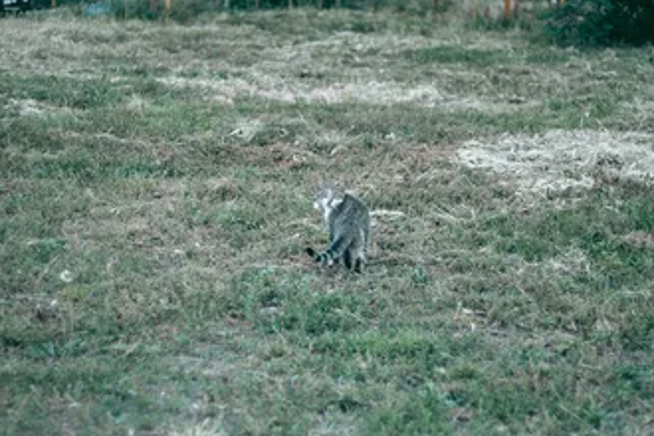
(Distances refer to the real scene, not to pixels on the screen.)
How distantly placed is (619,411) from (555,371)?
389 mm

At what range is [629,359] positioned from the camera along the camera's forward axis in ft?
16.3

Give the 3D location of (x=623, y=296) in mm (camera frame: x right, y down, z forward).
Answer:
(1602, 423, 5691)

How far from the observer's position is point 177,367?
15.8ft

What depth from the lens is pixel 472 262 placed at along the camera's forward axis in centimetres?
624

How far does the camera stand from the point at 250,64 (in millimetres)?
14042

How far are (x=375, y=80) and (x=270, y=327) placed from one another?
7.93 m

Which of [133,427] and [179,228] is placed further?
[179,228]

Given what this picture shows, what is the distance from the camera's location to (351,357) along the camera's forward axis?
4892 millimetres

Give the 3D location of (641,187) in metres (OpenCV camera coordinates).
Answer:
(2.35, -0.23, 7.86)

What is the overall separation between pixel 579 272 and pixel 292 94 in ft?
20.3

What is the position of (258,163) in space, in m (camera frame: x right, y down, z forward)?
(-0.56, -0.45, 8.62)

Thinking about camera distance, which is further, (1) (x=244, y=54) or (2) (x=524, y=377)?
(1) (x=244, y=54)

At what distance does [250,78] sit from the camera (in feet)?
42.3

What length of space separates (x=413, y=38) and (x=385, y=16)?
9.03ft

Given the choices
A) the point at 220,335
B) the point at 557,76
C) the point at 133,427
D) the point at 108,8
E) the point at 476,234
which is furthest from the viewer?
the point at 108,8

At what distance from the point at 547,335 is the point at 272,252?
6.16 feet

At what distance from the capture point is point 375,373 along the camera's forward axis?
4.73 m

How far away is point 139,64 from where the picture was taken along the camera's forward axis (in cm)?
1364

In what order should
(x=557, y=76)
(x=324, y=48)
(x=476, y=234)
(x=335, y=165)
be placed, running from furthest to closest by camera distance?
(x=324, y=48) > (x=557, y=76) > (x=335, y=165) > (x=476, y=234)

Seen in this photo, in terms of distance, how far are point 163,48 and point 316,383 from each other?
11.3m

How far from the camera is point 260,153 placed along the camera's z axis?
29.1ft

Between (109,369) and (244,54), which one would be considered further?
(244,54)
